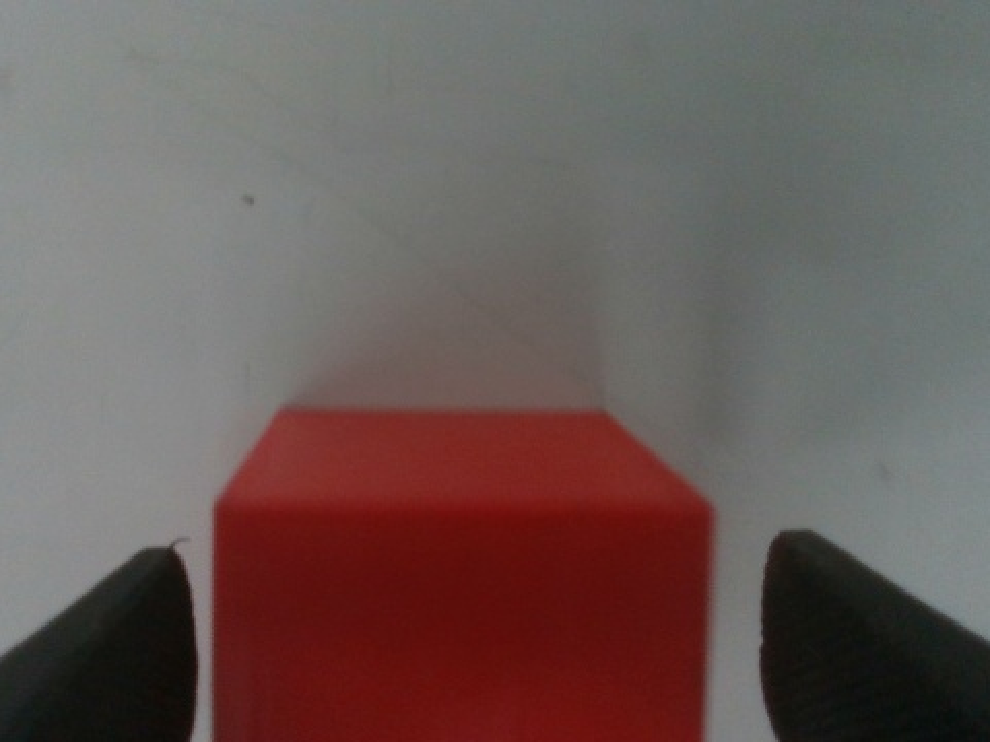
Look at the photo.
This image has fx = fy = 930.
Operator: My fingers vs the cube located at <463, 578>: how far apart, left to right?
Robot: Left 0.2 cm
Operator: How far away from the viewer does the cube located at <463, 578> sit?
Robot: 10.5 cm
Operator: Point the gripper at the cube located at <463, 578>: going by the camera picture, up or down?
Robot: Up
